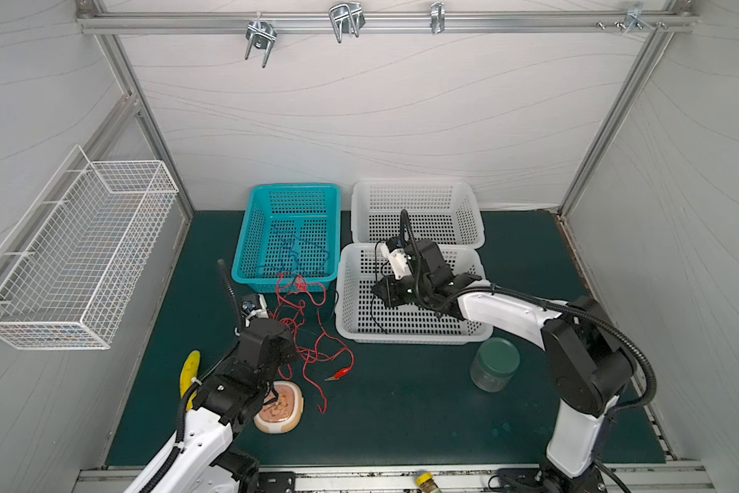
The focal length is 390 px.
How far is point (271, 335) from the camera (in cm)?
61.1
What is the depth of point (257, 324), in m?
0.631
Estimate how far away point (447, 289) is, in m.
0.719
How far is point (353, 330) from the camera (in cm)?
96.7
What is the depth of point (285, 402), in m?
0.840
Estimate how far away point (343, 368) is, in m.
0.879
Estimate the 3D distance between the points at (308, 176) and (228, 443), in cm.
83.2
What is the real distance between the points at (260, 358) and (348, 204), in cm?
61.1
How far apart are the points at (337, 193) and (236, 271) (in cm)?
37.0
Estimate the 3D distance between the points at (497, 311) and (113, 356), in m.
0.839
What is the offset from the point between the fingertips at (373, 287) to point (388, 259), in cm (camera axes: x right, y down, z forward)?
3.0, -6.9, -6.9
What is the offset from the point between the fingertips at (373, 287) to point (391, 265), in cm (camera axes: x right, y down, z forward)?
3.7, -5.7, -7.8
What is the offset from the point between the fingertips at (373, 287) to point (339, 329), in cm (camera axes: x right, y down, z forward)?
-7.7, 8.7, -5.4
